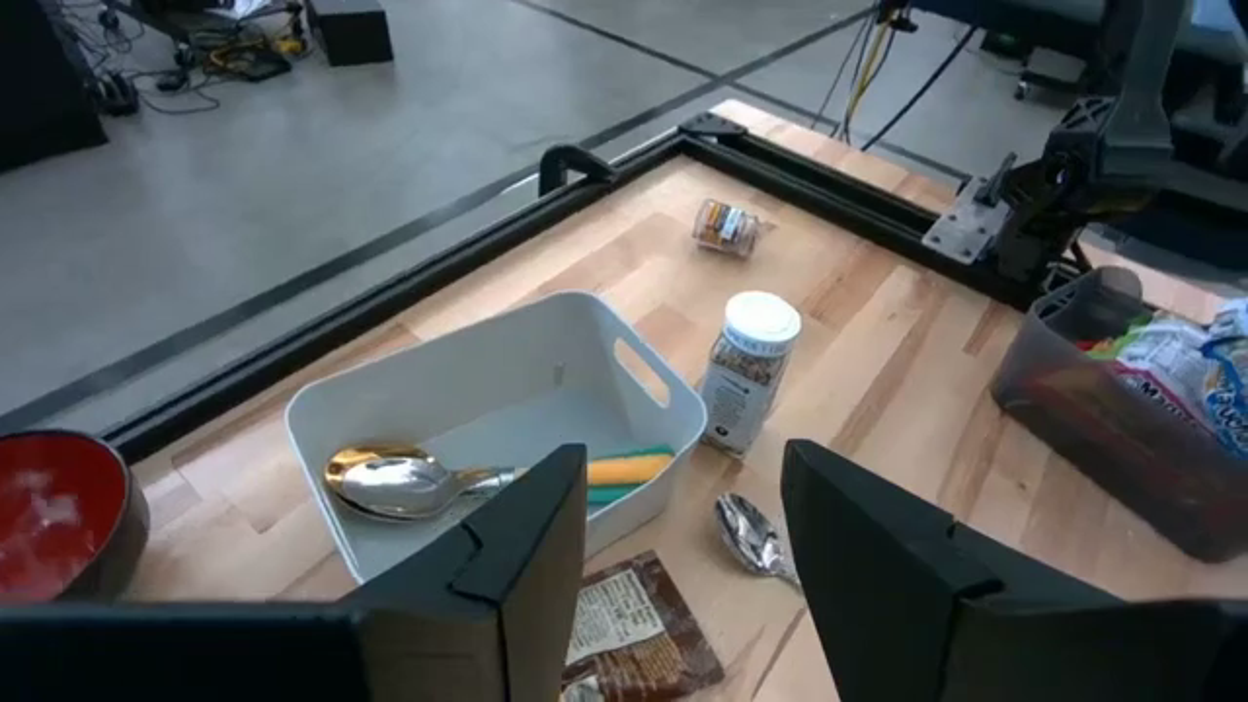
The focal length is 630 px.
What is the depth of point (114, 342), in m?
1.541
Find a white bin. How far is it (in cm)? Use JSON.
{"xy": [517, 387], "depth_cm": 43.0}
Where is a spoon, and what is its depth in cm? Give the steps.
Position in the image: (747, 533)
Edge pixels: (717, 498), (791, 584)
Apparent size = √((791 - 717)² + (584 - 498)²) = 113 px
Real size ≈ 6.6 cm
Depth = focal length · real size / apparent size = 630 · 6.6 / 113 = 36.8 cm
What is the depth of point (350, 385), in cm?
35.1
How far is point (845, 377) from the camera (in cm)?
49.4
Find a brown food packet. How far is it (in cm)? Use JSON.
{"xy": [638, 650], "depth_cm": 32.7}
